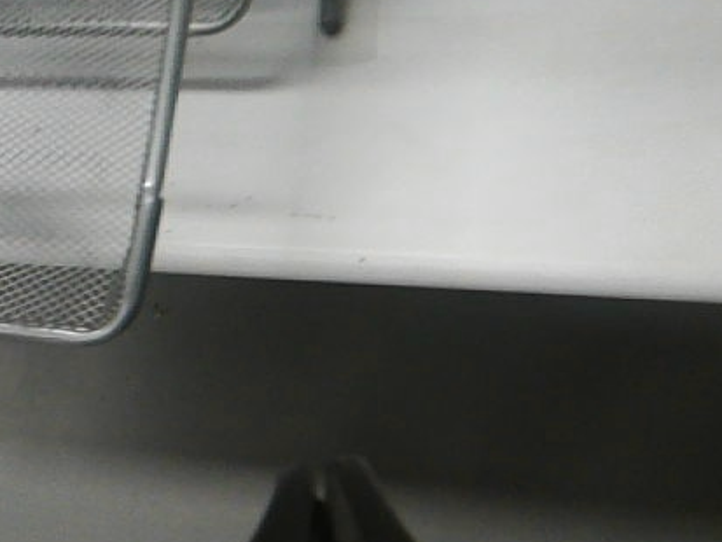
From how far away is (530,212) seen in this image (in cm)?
35.8

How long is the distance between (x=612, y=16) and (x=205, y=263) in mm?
205

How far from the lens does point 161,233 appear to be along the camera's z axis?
1.256 ft

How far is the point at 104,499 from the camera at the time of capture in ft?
3.748

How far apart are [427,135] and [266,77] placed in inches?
3.19

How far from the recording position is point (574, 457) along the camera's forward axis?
3.472 feet

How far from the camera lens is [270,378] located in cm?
114.7

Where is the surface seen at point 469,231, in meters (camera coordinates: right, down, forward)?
(0.045, -0.016, 0.360)

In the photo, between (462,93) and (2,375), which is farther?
(2,375)

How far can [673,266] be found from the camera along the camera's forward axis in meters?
0.342

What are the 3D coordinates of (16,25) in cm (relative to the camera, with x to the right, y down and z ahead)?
(-15.1, -10.8, 37.7)

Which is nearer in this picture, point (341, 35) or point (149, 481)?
point (341, 35)

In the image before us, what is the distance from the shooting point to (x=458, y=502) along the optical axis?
106.4cm

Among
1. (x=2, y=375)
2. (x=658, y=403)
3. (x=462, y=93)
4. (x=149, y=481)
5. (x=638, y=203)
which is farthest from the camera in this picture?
(x=2, y=375)

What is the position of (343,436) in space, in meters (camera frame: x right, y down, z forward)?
(-0.023, 0.214, 1.110)

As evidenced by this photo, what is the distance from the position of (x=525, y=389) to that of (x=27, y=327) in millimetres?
888

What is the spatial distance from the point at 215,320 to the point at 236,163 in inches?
32.20

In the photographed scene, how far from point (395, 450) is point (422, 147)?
77.4 centimetres

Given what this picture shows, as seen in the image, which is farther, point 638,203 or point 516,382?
point 516,382

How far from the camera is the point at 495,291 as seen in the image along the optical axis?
36.1cm

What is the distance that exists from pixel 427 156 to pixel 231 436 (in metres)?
0.834

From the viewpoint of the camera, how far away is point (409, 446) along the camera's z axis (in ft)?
3.587

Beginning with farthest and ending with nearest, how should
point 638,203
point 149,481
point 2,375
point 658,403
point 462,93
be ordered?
point 2,375
point 149,481
point 658,403
point 462,93
point 638,203
